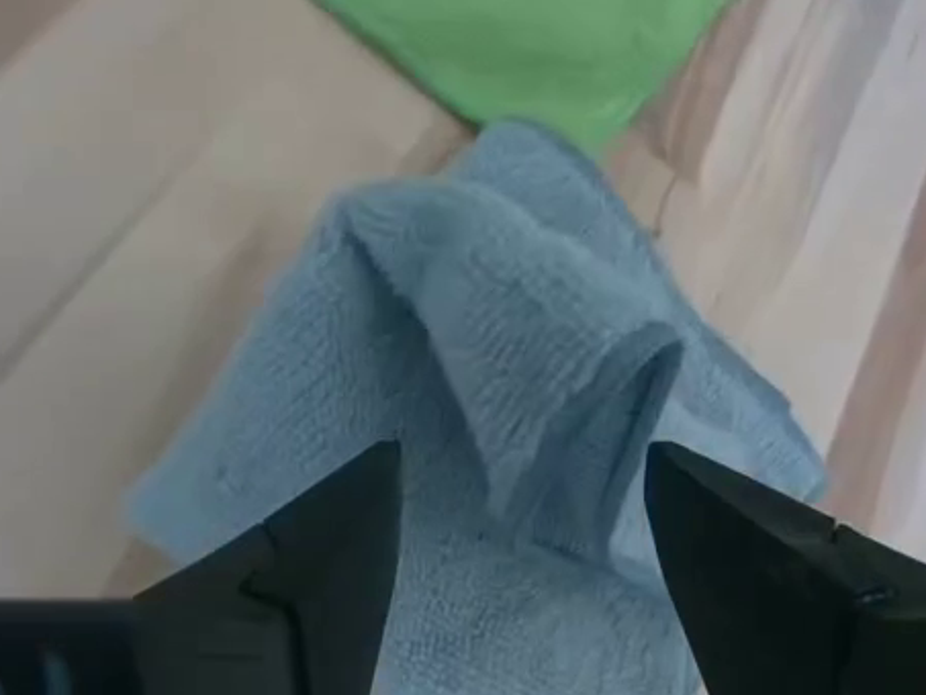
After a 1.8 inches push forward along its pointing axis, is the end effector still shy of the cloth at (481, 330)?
no
